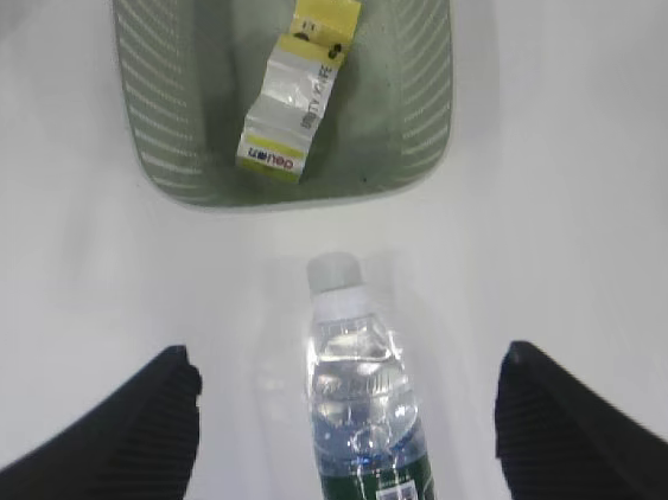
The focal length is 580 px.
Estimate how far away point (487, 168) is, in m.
0.360
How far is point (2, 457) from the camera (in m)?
0.338
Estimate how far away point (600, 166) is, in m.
0.362
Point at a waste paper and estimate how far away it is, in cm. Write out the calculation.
Location: (291, 83)
Opposite edges: (266, 69), (331, 94)
Size in pixels = √((331 - 266)² + (94 - 69)²) = 70 px
Physical size ≈ 3.9 cm
Distance from the camera = focal length × physical size / size in pixels = 580 × 3.9 / 70 = 32.3 cm
